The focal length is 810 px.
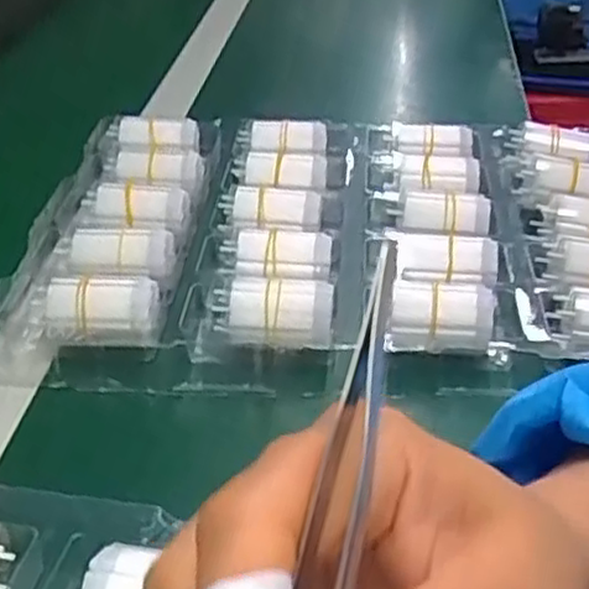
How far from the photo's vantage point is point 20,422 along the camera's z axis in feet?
1.43

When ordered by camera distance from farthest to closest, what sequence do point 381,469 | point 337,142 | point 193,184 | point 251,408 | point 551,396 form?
point 337,142
point 193,184
point 251,408
point 551,396
point 381,469

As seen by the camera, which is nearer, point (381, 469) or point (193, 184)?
point (381, 469)

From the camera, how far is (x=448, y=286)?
0.45 meters

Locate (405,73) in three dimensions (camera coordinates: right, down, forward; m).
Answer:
(0.231, -0.452, 1.725)

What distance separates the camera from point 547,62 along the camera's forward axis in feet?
4.93

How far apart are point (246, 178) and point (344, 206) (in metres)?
0.07

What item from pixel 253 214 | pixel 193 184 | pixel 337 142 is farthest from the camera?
pixel 337 142

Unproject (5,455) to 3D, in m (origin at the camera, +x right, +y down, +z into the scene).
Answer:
(-0.154, 0.087, 0.436)

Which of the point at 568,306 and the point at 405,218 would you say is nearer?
the point at 568,306

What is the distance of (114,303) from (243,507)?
0.32 meters

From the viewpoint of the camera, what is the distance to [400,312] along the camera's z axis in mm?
439

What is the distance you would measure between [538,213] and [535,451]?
0.825 feet

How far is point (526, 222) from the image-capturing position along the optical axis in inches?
21.67

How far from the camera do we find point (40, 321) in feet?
1.47

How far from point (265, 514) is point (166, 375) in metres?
0.31

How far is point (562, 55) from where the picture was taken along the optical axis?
59.00 inches

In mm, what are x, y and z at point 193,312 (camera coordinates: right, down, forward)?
(-59, 11, 482)

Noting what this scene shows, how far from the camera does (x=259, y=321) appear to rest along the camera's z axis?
43.7 cm

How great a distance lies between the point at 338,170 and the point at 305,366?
0.24 meters

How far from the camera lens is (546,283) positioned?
0.47 metres

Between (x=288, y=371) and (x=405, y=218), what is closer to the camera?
(x=288, y=371)

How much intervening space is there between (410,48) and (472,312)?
4.248ft
